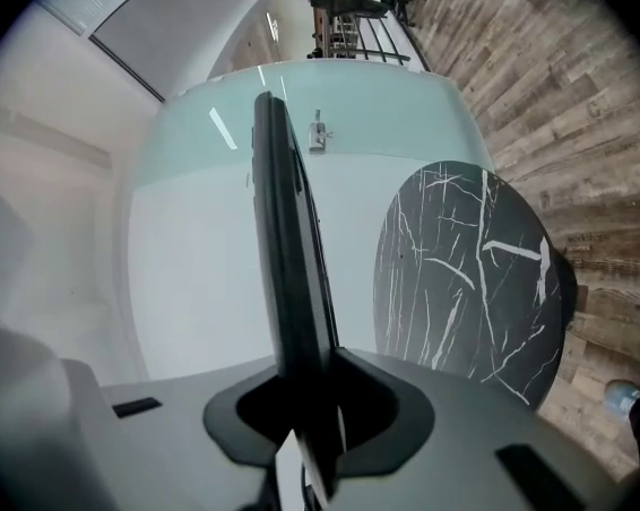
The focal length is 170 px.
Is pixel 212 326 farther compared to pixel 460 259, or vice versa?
pixel 212 326

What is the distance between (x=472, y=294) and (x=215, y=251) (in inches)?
42.69

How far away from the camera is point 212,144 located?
0.87m

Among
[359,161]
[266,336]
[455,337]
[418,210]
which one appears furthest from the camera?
[266,336]

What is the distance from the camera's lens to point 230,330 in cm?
88.1

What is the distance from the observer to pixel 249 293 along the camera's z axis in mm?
880

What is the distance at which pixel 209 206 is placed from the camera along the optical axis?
2.912ft

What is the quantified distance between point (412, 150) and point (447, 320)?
2.640ft

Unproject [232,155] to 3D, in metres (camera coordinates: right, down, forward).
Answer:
(-0.512, -0.596, 0.873)

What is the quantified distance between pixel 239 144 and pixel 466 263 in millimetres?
1174

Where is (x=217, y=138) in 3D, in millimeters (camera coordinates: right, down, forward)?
(-635, -742, 871)

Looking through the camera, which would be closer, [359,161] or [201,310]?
[359,161]

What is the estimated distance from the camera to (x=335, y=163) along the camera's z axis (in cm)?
80.0

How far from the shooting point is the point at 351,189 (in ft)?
2.68

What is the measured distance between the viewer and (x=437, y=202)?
13.34 inches

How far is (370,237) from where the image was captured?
829 millimetres

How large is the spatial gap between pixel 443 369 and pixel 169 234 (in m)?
1.44

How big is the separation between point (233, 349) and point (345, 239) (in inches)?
36.18

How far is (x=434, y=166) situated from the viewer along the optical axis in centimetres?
33.4

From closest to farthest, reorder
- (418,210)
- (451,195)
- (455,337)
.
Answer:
1. (455,337)
2. (451,195)
3. (418,210)

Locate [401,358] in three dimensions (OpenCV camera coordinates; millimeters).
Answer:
(266, 330, 462)

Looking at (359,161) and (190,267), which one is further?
(190,267)

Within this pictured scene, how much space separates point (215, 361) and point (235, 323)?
0.34 meters
